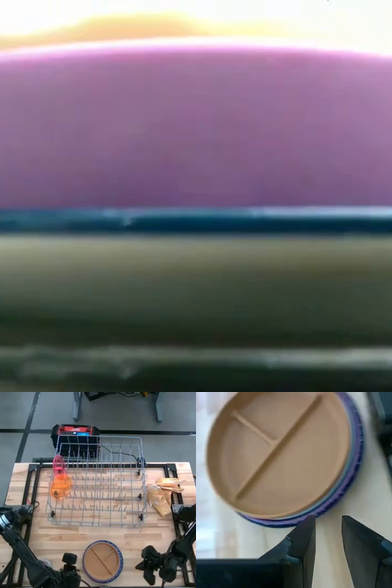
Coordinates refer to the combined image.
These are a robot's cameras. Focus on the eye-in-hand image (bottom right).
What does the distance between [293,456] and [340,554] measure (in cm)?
13.8

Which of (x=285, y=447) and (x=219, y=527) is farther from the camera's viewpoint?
(x=219, y=527)

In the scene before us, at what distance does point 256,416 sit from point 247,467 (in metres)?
0.071

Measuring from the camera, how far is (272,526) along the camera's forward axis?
21.9cm

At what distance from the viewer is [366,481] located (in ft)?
0.727

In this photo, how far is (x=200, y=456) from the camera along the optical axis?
337 mm

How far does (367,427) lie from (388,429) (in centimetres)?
5.1

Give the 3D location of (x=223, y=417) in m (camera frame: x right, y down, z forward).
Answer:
(-0.094, -0.097, 0.249)

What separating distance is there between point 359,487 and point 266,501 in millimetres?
120

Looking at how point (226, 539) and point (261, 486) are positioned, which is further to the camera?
point (226, 539)

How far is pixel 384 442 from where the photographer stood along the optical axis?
0.702 ft

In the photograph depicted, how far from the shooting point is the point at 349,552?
0.277 ft

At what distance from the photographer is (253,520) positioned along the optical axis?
0.737 feet

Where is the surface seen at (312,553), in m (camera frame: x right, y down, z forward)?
(0.009, 0.029, 0.080)

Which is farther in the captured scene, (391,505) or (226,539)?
(226,539)

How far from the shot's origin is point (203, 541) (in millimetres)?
301

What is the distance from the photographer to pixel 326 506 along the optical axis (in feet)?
0.643
